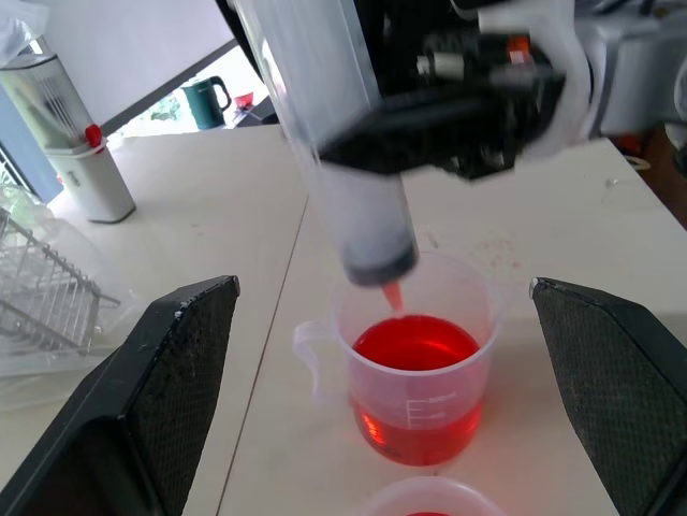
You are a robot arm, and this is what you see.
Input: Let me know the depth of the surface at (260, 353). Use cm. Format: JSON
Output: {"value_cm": 34.7}
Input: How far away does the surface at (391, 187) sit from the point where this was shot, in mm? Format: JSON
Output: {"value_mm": 172}
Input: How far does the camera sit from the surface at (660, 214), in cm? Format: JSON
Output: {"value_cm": 42.1}
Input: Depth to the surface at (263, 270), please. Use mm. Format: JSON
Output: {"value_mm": 425}
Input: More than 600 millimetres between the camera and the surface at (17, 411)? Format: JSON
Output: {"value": false}
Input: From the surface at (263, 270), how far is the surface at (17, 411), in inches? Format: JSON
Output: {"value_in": 9.0}
